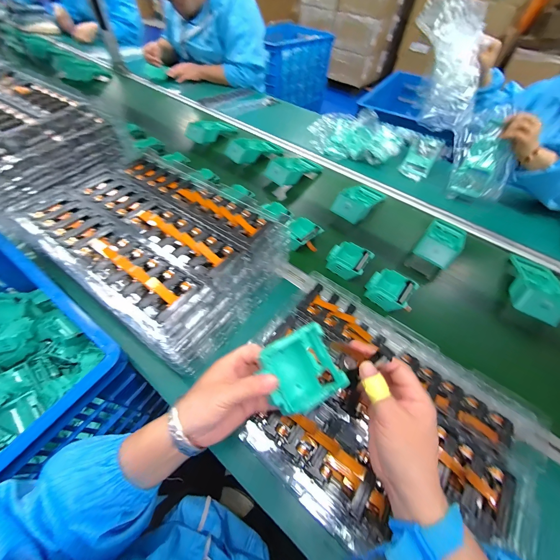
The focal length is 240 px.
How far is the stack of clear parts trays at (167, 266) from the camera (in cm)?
44.6
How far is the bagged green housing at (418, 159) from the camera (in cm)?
83.7
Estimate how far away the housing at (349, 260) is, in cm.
53.2
